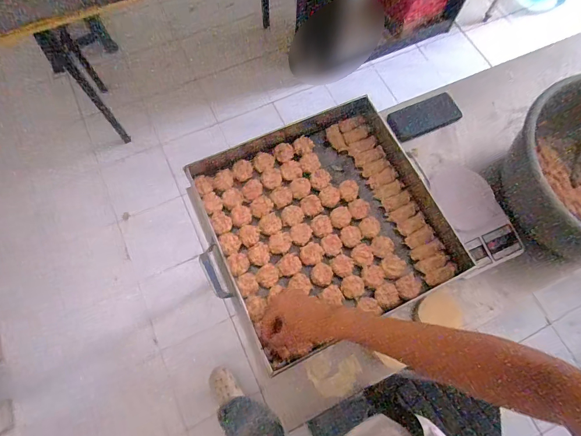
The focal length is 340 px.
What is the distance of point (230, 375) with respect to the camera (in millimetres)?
1290

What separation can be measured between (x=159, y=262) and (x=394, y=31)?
5.047 feet

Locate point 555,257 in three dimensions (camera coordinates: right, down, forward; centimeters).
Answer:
(49.5, 7.4, 63.5)

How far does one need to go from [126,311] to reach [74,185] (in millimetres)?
645

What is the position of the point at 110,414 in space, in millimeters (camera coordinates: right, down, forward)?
(-710, 774, 1340)

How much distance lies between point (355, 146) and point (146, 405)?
1.29 m

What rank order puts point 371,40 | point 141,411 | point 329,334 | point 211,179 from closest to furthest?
point 329,334 → point 211,179 → point 141,411 → point 371,40

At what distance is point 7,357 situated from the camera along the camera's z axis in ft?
4.46

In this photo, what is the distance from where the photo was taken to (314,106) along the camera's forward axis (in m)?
1.79

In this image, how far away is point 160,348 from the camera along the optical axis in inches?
54.93

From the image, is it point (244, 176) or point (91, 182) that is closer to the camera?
point (244, 176)

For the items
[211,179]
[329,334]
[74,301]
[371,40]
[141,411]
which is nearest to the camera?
[329,334]

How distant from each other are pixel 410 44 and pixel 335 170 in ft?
4.53

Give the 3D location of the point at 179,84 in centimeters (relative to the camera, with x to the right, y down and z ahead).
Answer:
(-55.0, -65.6, 167.8)

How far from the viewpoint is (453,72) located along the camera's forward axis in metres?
1.79

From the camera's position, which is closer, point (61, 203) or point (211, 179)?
point (211, 179)

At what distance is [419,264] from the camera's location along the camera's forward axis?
0.65 m

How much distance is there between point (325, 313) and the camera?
61.5cm

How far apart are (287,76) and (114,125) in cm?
87.0

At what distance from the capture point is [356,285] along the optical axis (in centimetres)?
63.1

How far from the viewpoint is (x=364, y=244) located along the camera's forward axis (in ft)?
2.16

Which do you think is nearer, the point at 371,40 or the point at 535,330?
the point at 535,330

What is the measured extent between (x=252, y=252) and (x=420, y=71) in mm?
1591
